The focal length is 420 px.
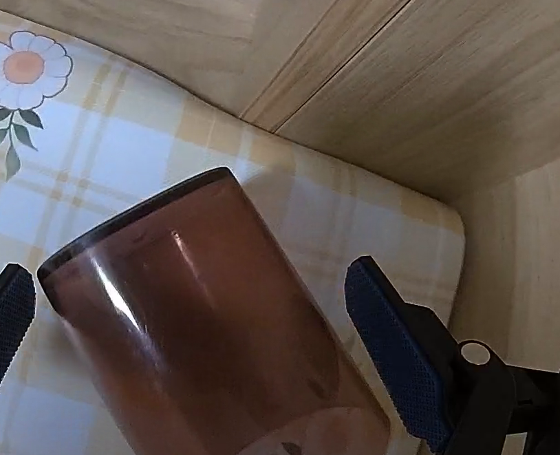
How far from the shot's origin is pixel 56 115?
0.460 feet

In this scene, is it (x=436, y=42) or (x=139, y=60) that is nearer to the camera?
(x=436, y=42)

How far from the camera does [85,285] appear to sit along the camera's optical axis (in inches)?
3.62

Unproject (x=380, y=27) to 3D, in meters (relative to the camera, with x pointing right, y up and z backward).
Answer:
(0.033, 0.059, -0.118)

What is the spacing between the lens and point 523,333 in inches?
6.36

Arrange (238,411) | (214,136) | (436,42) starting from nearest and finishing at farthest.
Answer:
(238,411)
(436,42)
(214,136)

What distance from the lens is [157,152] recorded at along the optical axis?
155 mm

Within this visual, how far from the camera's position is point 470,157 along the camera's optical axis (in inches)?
7.00

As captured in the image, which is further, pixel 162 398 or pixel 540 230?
pixel 540 230

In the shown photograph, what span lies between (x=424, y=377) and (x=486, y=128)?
0.113 metres

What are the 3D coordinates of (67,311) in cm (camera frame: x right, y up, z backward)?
(-5.2, -2.3, -9.6)

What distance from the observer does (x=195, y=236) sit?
0.097 m

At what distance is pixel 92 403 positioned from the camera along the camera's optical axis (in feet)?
0.431

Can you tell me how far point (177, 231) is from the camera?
0.313 feet

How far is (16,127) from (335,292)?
143mm

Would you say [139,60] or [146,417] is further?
[139,60]

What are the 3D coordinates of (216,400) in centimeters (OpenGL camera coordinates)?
(-1.3, -4.0, -9.1)

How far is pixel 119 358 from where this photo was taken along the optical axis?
93 millimetres

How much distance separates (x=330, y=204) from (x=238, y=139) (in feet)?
0.158

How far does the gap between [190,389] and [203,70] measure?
155 mm

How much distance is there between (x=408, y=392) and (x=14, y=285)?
98mm

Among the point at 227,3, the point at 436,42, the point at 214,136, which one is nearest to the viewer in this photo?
the point at 436,42

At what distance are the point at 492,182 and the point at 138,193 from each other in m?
0.167
